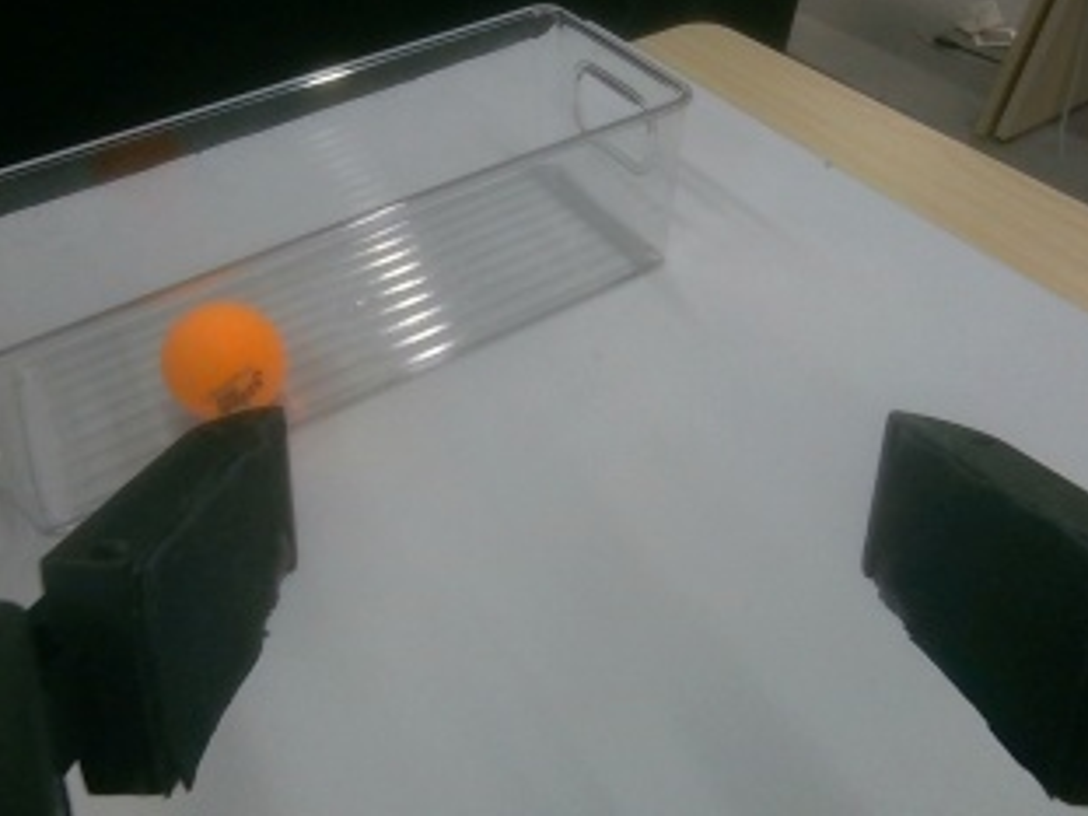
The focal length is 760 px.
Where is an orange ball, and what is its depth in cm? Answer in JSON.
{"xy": [222, 355], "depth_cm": 23.2}
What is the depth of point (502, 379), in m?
0.279
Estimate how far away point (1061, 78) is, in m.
1.494
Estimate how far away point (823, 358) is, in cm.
27.8
